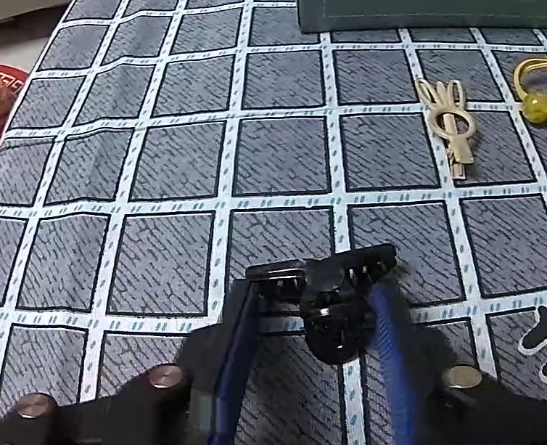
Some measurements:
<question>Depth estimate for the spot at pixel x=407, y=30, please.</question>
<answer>20 centimeters</answer>
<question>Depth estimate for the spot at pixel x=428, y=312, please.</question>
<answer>13 centimeters</answer>
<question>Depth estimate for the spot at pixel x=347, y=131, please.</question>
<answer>17 centimeters</answer>
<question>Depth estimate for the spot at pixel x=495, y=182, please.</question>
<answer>15 centimeters</answer>
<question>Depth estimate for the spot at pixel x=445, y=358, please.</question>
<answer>9 centimeters</answer>
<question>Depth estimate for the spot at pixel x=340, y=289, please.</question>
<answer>12 centimeters</answer>
